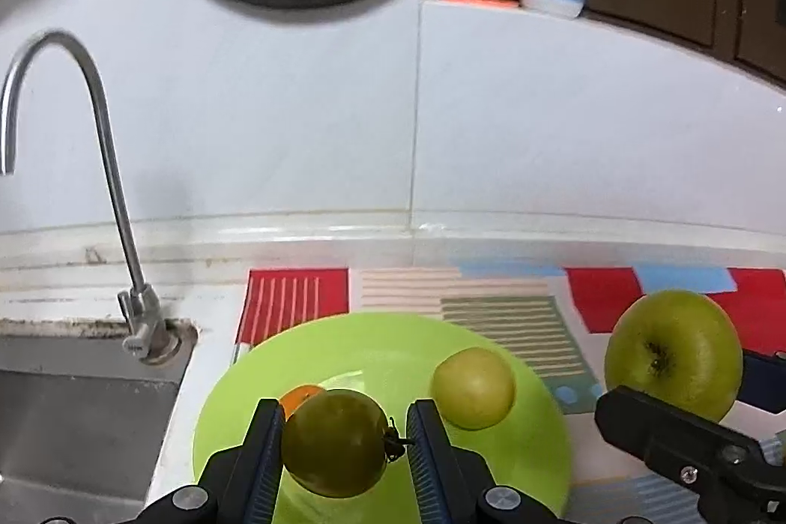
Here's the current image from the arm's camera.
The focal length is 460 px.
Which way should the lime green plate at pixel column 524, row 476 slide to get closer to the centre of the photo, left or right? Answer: left
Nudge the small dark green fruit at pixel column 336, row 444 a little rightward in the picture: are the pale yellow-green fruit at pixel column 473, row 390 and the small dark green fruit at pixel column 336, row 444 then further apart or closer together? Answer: closer together
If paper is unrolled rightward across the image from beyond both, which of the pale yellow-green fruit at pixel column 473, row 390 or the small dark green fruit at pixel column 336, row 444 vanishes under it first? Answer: the small dark green fruit
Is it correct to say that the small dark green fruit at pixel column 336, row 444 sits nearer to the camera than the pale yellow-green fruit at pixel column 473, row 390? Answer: yes
